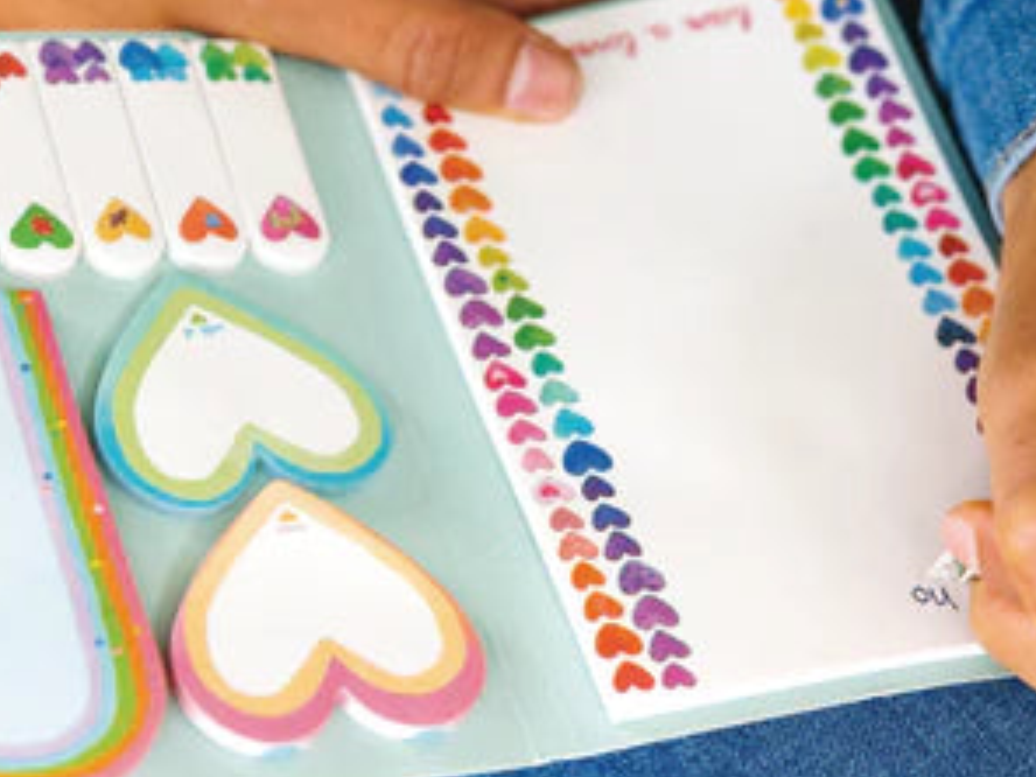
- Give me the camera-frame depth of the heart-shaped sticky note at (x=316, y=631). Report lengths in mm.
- I'd say 507 millimeters.
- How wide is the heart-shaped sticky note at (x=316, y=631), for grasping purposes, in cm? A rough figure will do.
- The heart-shaped sticky note at (x=316, y=631): about 5 centimeters.
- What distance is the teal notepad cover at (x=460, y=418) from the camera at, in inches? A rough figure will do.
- Around 21 inches.
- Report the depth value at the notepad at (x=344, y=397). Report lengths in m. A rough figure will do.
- The notepad at (x=344, y=397) sits about 0.54 meters away.
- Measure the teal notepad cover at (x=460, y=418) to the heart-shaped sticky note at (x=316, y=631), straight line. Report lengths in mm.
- My estimate is 55 millimeters.
